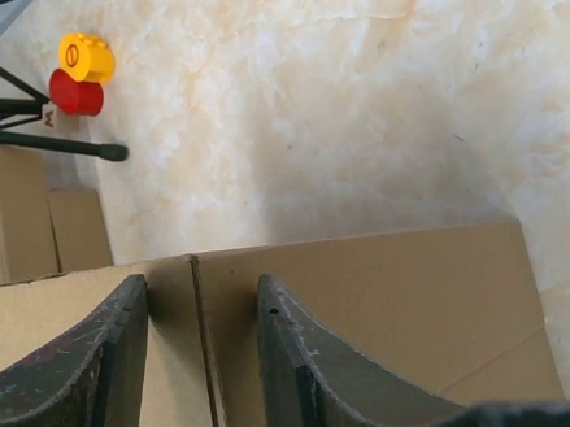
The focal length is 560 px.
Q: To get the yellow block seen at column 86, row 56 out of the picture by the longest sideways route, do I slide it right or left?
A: Right
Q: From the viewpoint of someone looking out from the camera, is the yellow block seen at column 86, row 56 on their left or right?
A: Left
